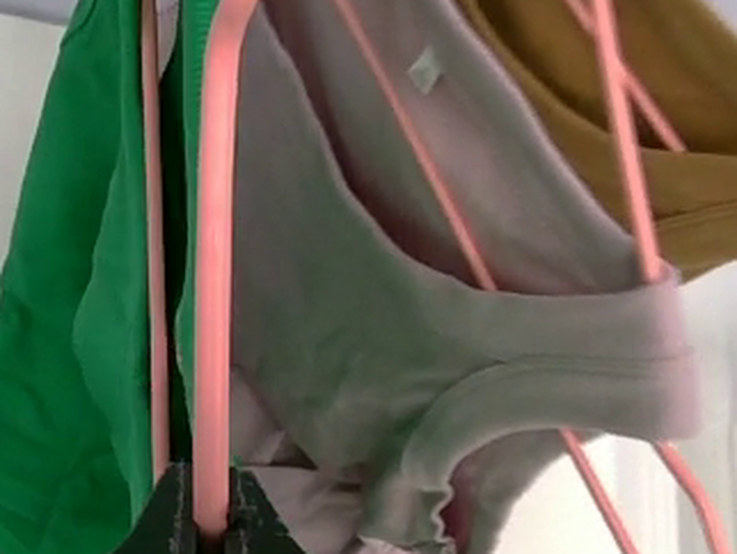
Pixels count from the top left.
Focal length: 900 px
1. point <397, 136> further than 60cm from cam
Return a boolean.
false
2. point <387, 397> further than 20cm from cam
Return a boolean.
true
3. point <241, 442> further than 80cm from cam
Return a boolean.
false
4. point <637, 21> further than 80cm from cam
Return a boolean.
false
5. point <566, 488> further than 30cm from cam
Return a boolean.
true
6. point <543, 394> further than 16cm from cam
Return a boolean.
true
